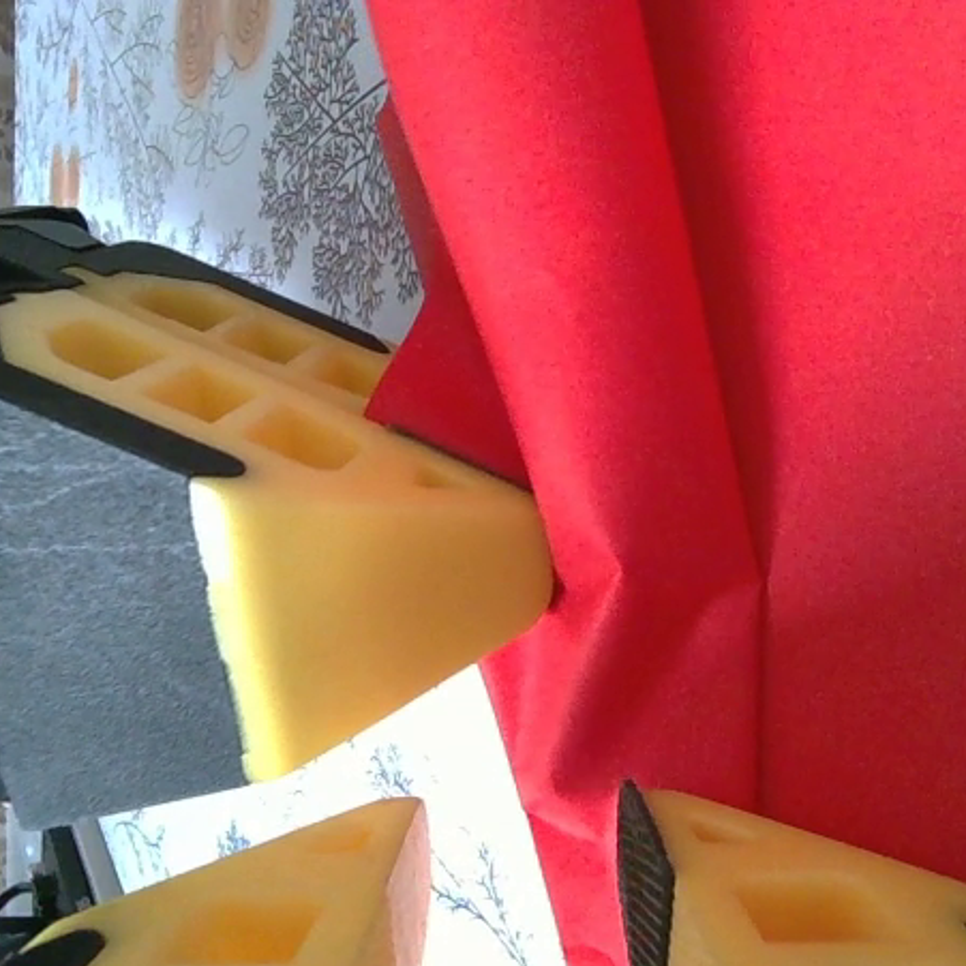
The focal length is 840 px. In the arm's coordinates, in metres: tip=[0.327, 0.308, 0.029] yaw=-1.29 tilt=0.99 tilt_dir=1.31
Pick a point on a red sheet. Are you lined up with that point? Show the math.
Red sheet: at (832, 277)
Spot straight below the gripper: (577, 818)
Error right in the picture ≈ 0.029 m
Error up in the picture ≈ 0.058 m
Picture right, in the arm's axes = (cos(yaw), sin(yaw)) = (cos(-1.29), sin(-1.29)) = (0.277, -0.961)
Picture up, in the arm's axes = (-sin(yaw), cos(yaw)) = (0.961, 0.277)
Move = error right × picture right + error up × picture up = 0.029 × (0.277, -0.961) + 0.058 × (0.961, 0.277) = (0.064, -0.012) m
New position = tip + move = (0.327, 0.308) + (0.064, -0.012) = (0.391, 0.296) m
Distance to move = √(0.064² + (-0.012)²) = 0.065 m
Lined up (within 0.02 m)? 0.065 ≥ 0.02, so no
